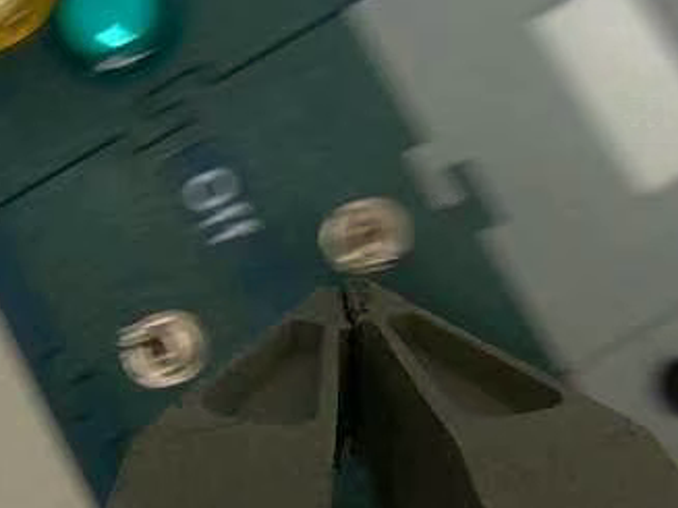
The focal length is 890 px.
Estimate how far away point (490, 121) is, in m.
0.208
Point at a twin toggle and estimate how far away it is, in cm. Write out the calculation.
Location: (365, 237)
Edge pixels: (318, 236), (413, 236)
Apparent size = 413 - 318 = 95 px
True size ≈ 2.2 cm
Distance from the camera = focal length × true size / apparent size = 890 × 2.2 / 95 = 20.6 cm
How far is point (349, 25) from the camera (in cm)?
21.3
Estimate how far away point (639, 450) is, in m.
0.080
